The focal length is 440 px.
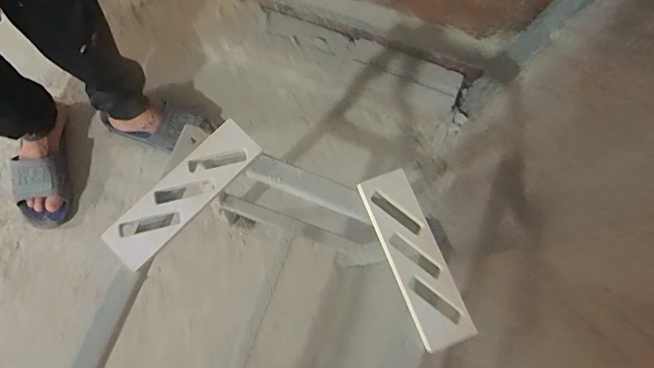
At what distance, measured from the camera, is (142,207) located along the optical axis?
0.335 m

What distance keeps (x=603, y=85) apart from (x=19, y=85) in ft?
2.612

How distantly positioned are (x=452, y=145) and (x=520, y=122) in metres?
0.285

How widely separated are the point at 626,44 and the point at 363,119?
51.3 centimetres

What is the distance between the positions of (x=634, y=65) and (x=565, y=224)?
15.3 cm

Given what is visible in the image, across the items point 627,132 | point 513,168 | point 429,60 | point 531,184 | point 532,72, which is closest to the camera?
point 627,132

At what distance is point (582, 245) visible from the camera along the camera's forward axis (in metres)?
0.382

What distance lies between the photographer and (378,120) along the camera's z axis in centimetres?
90.0

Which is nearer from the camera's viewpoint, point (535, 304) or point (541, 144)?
point (535, 304)

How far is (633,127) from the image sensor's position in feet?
1.242

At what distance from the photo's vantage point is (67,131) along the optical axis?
2.724 ft

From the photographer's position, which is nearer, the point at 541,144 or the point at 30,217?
the point at 541,144

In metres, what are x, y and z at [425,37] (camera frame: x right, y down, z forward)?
(0.166, -0.251, 0.757)

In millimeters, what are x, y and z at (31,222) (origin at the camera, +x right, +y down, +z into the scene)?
(-550, 73, 765)

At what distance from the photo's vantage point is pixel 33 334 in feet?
2.405

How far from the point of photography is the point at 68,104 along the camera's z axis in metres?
0.843

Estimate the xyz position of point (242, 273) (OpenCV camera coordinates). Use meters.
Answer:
(-0.160, 0.167, 0.810)

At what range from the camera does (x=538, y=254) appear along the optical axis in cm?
44.3

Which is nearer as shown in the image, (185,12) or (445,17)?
(445,17)

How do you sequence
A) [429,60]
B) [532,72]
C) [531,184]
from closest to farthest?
1. [531,184]
2. [532,72]
3. [429,60]

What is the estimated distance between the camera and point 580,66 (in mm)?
513

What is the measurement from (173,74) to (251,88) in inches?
6.41

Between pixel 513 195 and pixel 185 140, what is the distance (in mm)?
385
